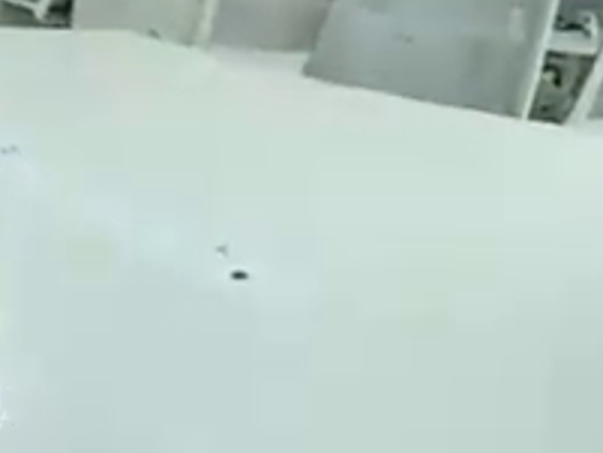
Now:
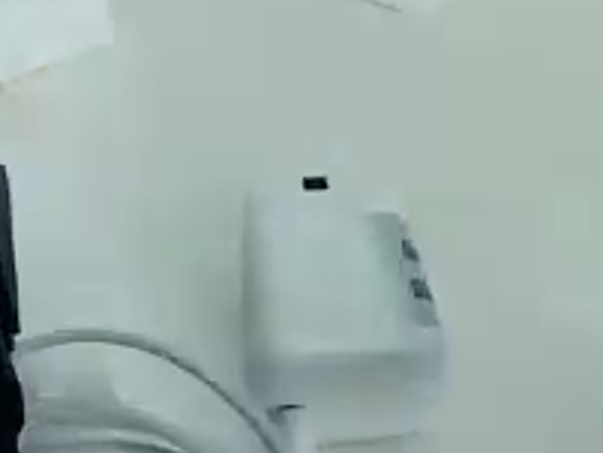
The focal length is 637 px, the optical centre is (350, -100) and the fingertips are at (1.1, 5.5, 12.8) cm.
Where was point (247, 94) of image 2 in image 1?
[131, 393]
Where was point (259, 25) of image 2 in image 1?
[125, 322]
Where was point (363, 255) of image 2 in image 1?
out of view
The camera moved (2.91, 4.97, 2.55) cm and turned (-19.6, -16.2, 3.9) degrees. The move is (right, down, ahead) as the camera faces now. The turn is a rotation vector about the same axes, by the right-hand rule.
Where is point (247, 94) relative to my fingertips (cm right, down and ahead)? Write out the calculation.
Same point in image 1: (131, 393)
Lens distortion: too large to triangulate
Depth ≈ 23.5 cm
Right of the camera ≈ -4.0 cm
Down from the camera ≈ 7.5 cm
Offset = (right, down, depth) - fingertips = (-4.0, 7.5, 23.5) - (1.1, 5.5, 12.8) = (-5.1, 2.0, 10.7) cm
Would closing now pinch that exact spot? no
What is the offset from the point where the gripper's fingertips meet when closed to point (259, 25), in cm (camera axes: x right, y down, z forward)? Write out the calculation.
Same point in image 1: (125, 322)
Lens distortion: too large to triangulate
Depth ≈ 29.0 cm
Right of the camera = (x - centre x) * depth / focal length = (259 - 350) * 29.0 / 637 = -4.1 cm
Down from the camera = (y - centre y) * depth / focal length = (25 - (-100)) * 29.0 / 637 = 5.7 cm
Offset = (right, down, depth) - fingertips = (-4.1, 5.7, 29.0) - (1.1, 5.5, 12.8) = (-5.2, 0.2, 16.2) cm
Would closing now pinch that exact spot? no
